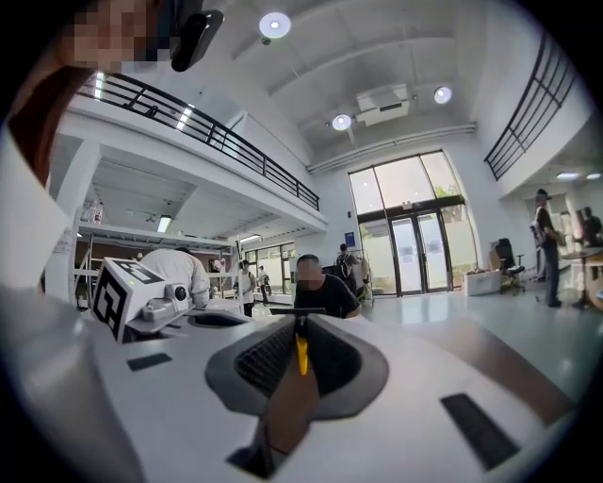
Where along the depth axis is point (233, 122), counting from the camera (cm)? Looking through the camera, point (233, 122) is about 271 cm away.
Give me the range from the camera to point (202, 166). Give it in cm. From where the picture was taken, point (202, 166) is about 145 cm away.
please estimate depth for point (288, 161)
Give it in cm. The depth of point (288, 161) is 364 cm.
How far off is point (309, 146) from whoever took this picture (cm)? The estimated depth of point (309, 146) from the camera is 439 cm.
